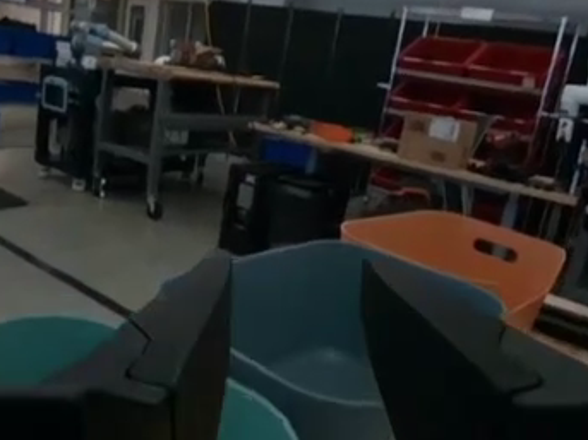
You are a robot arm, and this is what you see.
1. To point directly at the blue bin at [299, 363], which way does the arm need to shift in the wrist camera view, upward or downward?
down
2. Ignoring left-right and up-down, how far ahead of the fingers along the gripper's pointing direction is the blue bin at [299, 363]?
around 13.7 inches
